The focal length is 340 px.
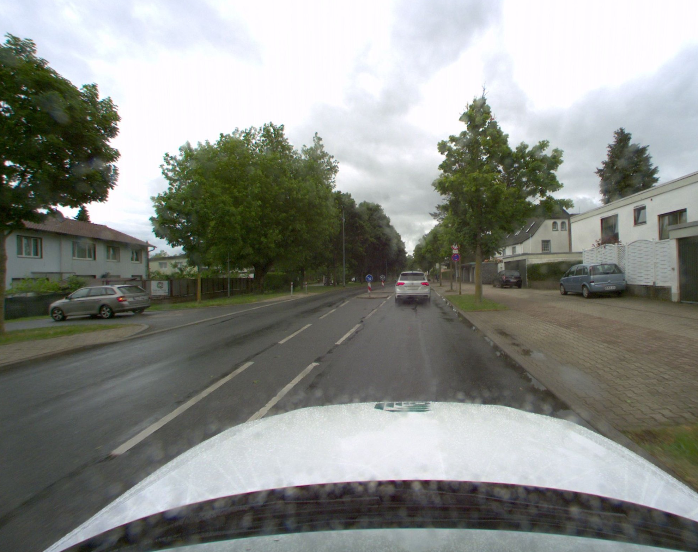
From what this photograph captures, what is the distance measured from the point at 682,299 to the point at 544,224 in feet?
120

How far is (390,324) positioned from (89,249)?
35646mm

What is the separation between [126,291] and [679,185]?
2947 centimetres

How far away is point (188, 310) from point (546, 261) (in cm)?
2635

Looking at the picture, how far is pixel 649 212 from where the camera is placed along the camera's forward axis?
20.1m

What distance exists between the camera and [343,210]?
38.8 metres

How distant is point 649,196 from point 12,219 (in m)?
31.1

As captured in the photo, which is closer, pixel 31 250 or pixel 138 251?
pixel 31 250

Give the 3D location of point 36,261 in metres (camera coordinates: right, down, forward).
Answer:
(-23.51, -1.14, 29.98)

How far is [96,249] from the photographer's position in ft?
117

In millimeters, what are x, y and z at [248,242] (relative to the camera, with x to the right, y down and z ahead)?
(-7189, -2436, 26586)

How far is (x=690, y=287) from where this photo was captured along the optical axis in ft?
34.2

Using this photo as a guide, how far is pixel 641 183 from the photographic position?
3256 cm

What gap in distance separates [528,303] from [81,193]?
16.0m

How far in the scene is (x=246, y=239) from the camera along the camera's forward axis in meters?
28.7

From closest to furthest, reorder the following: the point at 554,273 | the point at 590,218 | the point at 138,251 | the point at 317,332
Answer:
the point at 317,332 < the point at 554,273 < the point at 590,218 < the point at 138,251

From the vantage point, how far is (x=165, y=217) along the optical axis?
1951cm

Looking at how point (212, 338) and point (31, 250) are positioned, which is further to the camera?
point (31, 250)

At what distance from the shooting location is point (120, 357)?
6.90m

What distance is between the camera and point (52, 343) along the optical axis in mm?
8045

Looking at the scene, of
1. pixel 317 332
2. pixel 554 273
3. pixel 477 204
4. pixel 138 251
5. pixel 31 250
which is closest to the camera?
pixel 317 332

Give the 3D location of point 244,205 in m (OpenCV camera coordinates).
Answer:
(-7.27, -4.99, 25.83)

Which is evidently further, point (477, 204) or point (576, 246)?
point (576, 246)
